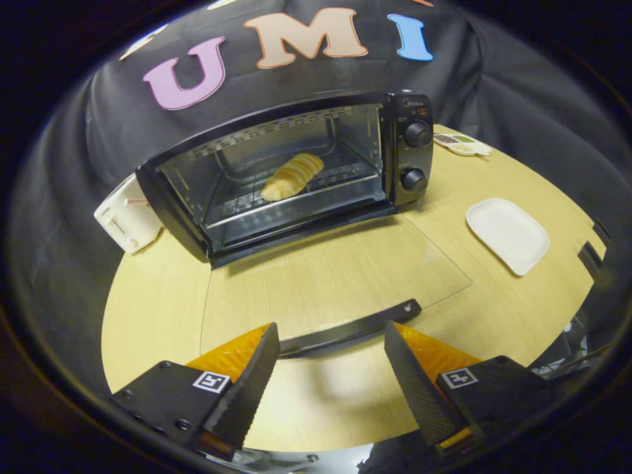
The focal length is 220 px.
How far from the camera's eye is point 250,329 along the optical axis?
22.4 centimetres

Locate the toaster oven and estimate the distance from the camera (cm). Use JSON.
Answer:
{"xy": [297, 171], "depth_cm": 26.0}

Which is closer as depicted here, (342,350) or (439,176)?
(342,350)

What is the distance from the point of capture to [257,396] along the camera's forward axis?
7.6cm

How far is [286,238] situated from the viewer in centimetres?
28.2

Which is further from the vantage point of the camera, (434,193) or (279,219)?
(434,193)

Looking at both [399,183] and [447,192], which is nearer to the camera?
[399,183]

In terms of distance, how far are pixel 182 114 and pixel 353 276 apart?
2.536 feet

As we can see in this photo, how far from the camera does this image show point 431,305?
0.201 metres

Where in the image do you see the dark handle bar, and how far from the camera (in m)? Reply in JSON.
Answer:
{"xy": [351, 328], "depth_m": 0.176}

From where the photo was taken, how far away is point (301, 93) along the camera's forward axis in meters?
0.545

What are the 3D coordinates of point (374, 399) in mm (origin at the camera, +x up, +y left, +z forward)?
(-177, -51, 142)

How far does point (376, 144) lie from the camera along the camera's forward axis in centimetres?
24.2

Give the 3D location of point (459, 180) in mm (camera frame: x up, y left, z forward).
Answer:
(135, -284, 352)

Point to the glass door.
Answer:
(330, 276)

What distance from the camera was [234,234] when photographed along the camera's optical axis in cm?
28.9

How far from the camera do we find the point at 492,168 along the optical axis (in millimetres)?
366

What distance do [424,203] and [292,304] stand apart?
0.272 meters

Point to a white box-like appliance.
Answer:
(128, 222)

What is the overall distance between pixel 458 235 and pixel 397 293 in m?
0.140

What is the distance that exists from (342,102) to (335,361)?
0.994ft

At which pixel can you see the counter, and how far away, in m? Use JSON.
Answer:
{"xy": [158, 316], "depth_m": 0.258}

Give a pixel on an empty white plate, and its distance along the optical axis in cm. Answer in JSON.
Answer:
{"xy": [507, 235], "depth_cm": 22.8}
